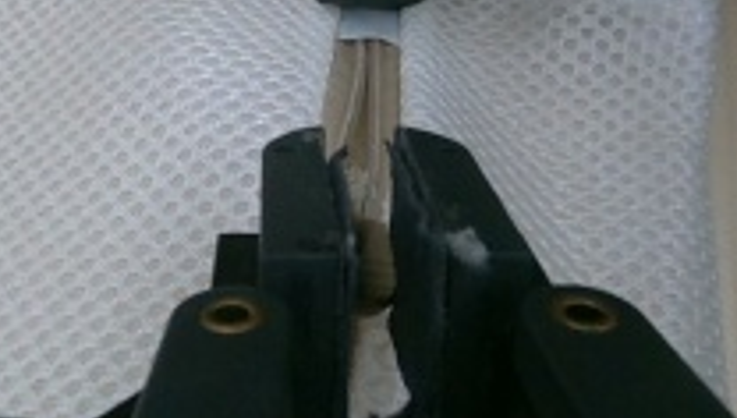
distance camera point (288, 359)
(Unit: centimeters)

I'd say 6.6 cm.

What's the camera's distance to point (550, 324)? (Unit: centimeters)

Roughly 7.1 cm from the viewpoint.

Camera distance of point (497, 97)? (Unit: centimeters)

Looks like 15.6 cm.

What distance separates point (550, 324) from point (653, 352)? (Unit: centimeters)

roughly 0.8 cm

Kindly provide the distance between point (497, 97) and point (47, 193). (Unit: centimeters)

They're about 9.1 cm apart.

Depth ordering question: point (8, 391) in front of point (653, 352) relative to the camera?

no

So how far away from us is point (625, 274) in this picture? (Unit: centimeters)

It's 14.4 cm away.

